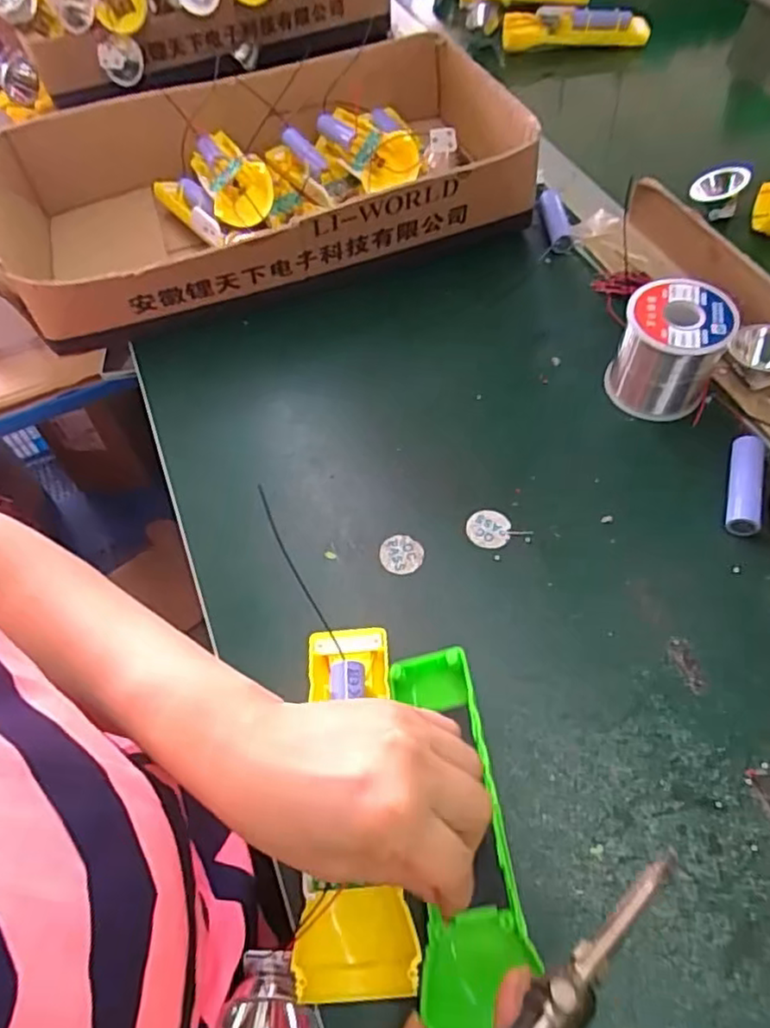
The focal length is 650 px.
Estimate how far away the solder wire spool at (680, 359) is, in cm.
43.2
